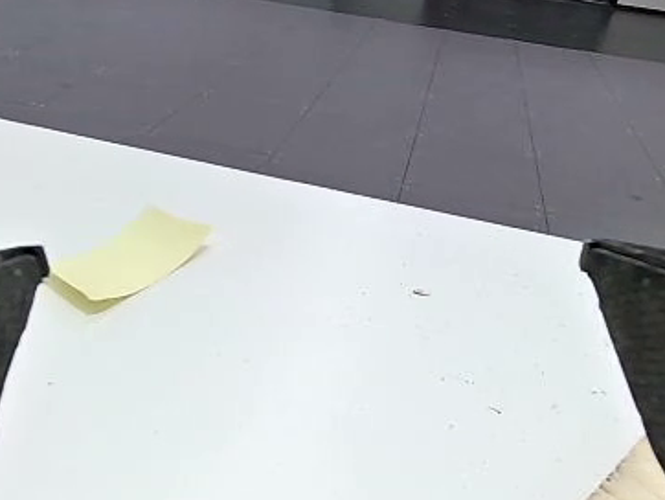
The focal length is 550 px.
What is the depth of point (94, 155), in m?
0.419
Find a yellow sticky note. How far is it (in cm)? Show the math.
Position in the image: (131, 254)
Endpoints: (65, 293), (198, 221)
Size in pixels = √((198 − 65)² + (293 − 221)²) = 151 px
True size ≈ 8.4 cm
Depth = focal length × true size ÷ size in pixels = 550 × 8.4 ÷ 151 = 30.6 cm
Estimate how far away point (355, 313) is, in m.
0.305
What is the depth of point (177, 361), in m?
0.263
